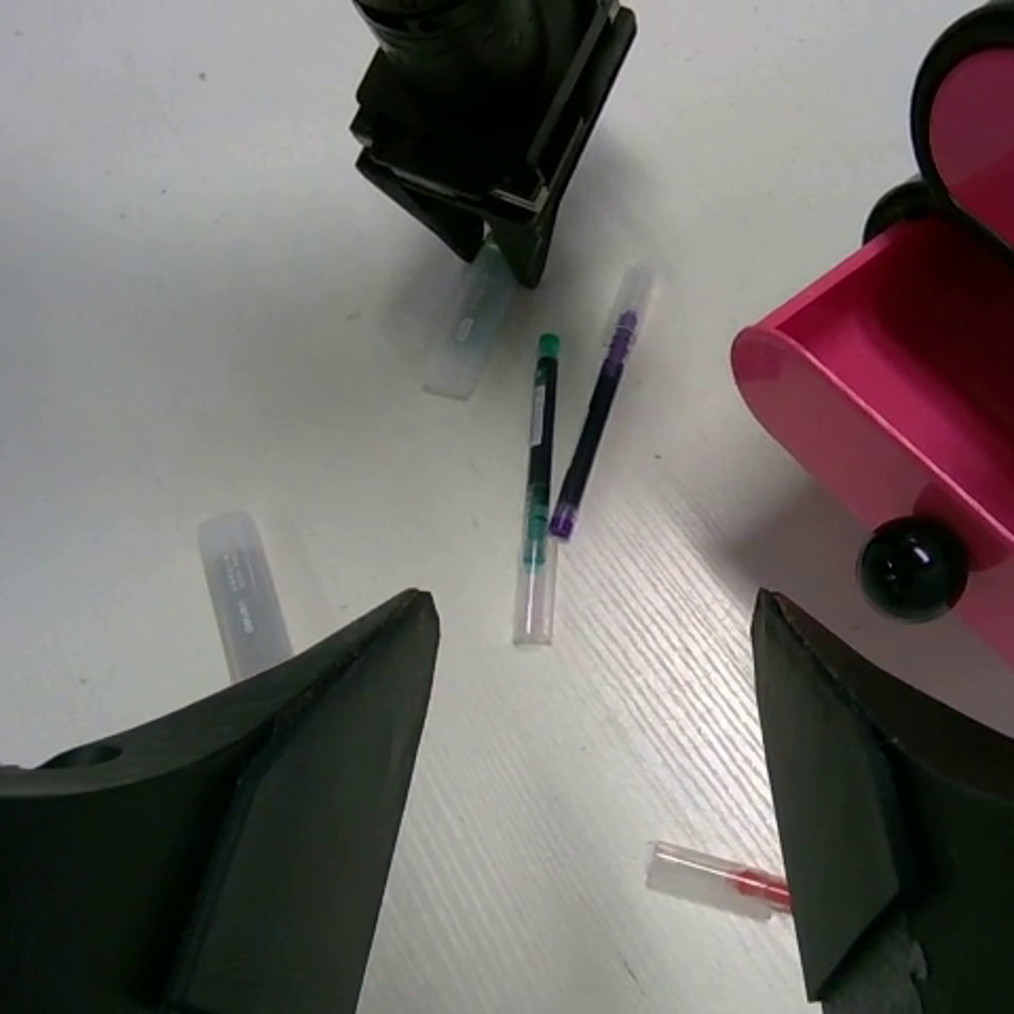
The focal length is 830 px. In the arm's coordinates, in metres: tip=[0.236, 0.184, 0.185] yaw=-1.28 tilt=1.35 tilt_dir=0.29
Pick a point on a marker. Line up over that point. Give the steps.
Marker: pixel (634, 294)
Spot straight below the gripper: (609, 774)
Gap right in the image ≈ 0.008 m
Gap up in the image ≈ 0.220 m
Image right, in the arm's axes = (cos(yaw), sin(yaw)) = (cos(-1.28), sin(-1.28)) = (0.287, -0.958)
Image up, in the arm's axes = (-sin(yaw), cos(yaw)) = (0.958, 0.287)
Move = gap right × image right + gap up × image up = 0.008 × (0.287, -0.958) + 0.220 × (0.958, 0.287) = (0.213, 0.055) m
Goal = tip + move = (0.236, 0.184) + (0.213, 0.055) = (0.449, 0.239) m
Length of the move = √(0.213² + 0.055²) = 0.220 m
Lined up to begin with (within 0.02 m)? 0.220 ≥ 0.02, so no
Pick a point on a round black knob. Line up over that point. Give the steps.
Round black knob: pixel (915, 560)
Spot straight below the gripper: (609, 774)
Gap right in the image ≈ 0.086 m
Gap up in the image ≈ 0.041 m
Image right, in the arm's axes = (cos(yaw), sin(yaw)) = (cos(-1.28), sin(-1.28)) = (0.287, -0.958)
Image up, in the arm's axes = (-sin(yaw), cos(yaw)) = (0.958, 0.287)
Move = gap right × image right + gap up × image up = 0.086 × (0.287, -0.958) + 0.041 × (0.958, 0.287) = (0.064, -0.071) m
Goal = tip + move = (0.236, 0.184) + (0.064, -0.071) = (0.300, 0.113) m
Length of the move = √(0.064² + (-0.071)²) = 0.096 m
Lined up to begin with (within 0.02 m)? 0.096 ≥ 0.02, so no
